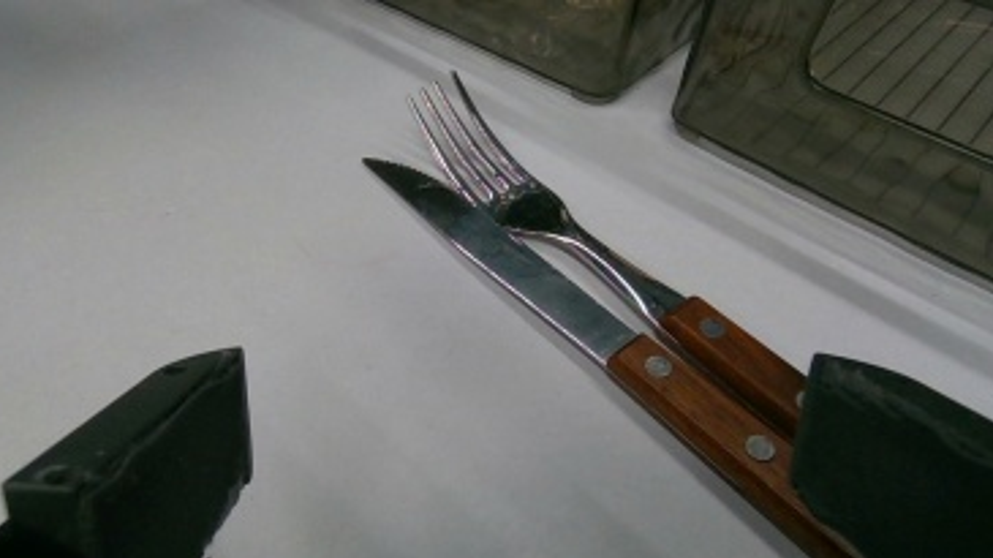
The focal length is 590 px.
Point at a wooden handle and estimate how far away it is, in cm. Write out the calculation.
Pixel: (722, 347)
Edges: (725, 382), (759, 343)
Span in pixels = √((759 - 725)² + (382 - 343)²) = 52 px
Real span ≈ 1.3 cm
Distance = focal length · real span / span in pixels = 590 · 1.3 / 52 = 14.8 cm
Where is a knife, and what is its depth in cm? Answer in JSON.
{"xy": [738, 445], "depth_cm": 12.5}
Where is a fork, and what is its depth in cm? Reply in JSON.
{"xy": [491, 178], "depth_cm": 18.8}
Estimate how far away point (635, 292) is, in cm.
15.6
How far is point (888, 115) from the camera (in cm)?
15.2
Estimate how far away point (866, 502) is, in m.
0.075
